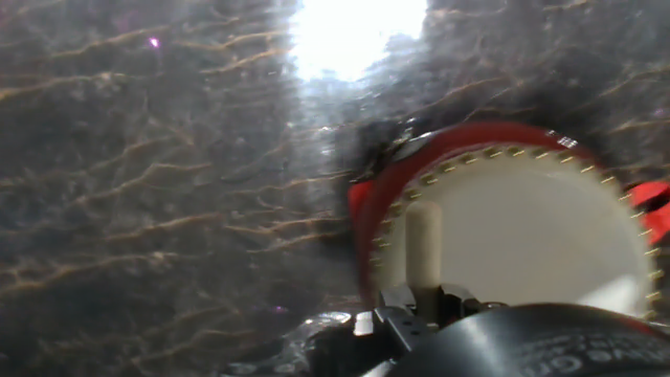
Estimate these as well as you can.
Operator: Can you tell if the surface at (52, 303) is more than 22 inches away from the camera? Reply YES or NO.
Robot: NO
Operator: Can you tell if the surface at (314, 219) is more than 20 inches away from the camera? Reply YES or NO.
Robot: NO
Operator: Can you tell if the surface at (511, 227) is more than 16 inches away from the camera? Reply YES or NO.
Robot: NO
